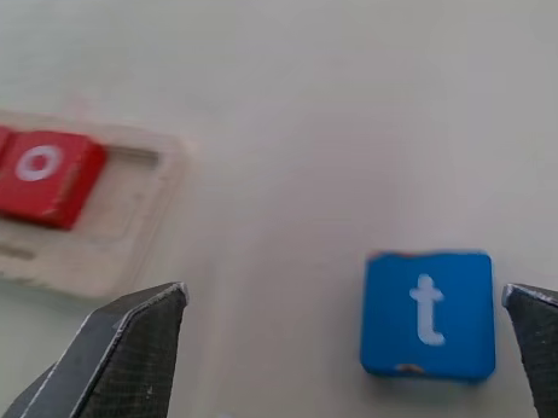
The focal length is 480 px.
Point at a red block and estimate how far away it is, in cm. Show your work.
Position in the image: (45, 176)
Edge pixels: (23, 217), (66, 134)
Apparent size = √((66 - 23)² + (217 - 134)²) = 93 px
Actual size ≈ 3.2 cm
Depth = focal length · actual size / apparent size = 480 · 3.2 / 93 = 16.5 cm
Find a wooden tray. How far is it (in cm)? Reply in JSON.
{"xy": [91, 261], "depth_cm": 14.6}
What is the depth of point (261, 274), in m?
0.138
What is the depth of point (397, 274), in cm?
11.9
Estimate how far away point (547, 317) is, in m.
0.085
